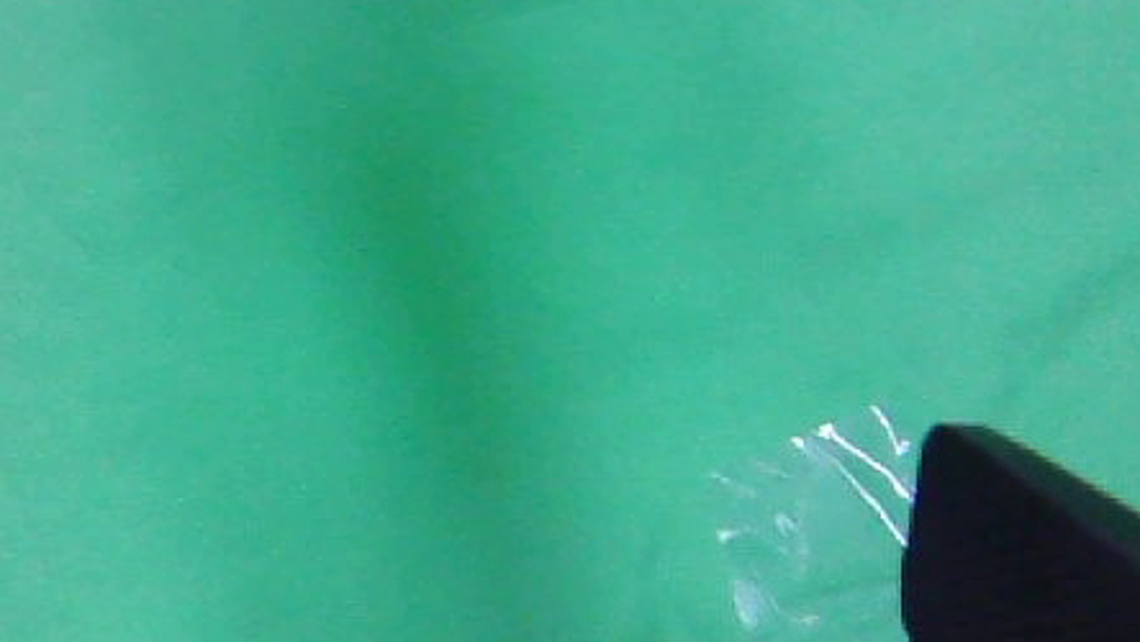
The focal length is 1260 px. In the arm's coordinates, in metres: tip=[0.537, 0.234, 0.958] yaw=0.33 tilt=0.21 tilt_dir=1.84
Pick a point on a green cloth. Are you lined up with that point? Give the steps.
Green cloth: pixel (324, 116)
Spot straight below the gripper: (377, 185)
Error right in the image ≈ -0.015 m
Error up in the image ≈ 0.019 m
Image right, in the arm's axes = (cos(yaw), sin(yaw)) = (cos(0.33), sin(0.33)) = (0.946, 0.324)
Image up, in the arm's axes = (-sin(yaw), cos(yaw)) = (-0.324, 0.946)
Move = error right × image right + error up × image up = -0.015 × (0.946, 0.324) + 0.019 × (-0.324, 0.946) = (-0.020, 0.013) m
New position = tip + move = (0.537, 0.234) + (-0.020, 0.013) = (0.517, 0.247) m
Distance to move = √((-0.020)² + 0.013²) = 0.024 m
Lined up (within 0.02 m)? 0.024 ≥ 0.02, so no
